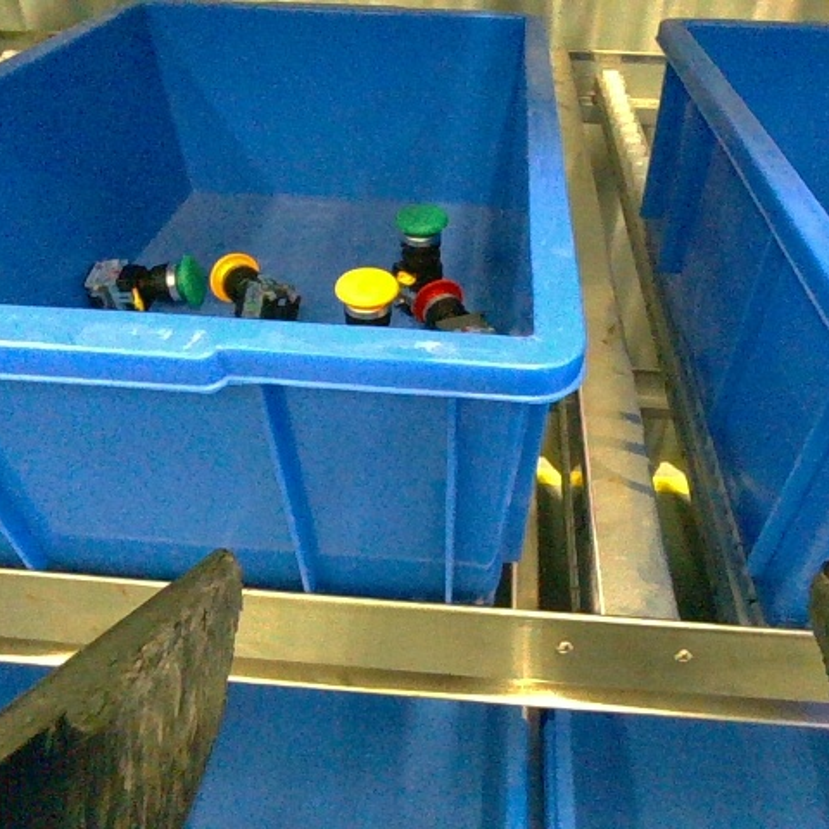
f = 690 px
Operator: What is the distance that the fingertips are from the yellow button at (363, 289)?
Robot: 38.5 cm away.
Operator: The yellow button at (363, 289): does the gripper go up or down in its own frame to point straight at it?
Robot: Go down.
